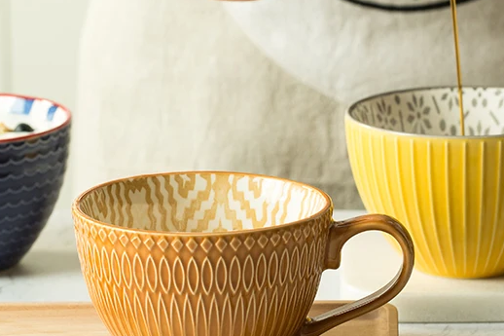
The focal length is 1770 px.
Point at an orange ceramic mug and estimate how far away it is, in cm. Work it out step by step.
Position in the image: (216, 268)
Edge pixels: (82, 265), (409, 274)
Size in pixels = sqrt((409 - 82)^2 + (274 - 265)^2) = 327 px
Actual size ≈ 14.9 cm
Distance = focal length * actual size / size in pixels = 1770 * 14.9 / 327 = 80.7 cm
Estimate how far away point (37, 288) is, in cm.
98.5
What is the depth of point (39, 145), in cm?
97.6
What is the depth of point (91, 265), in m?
0.812
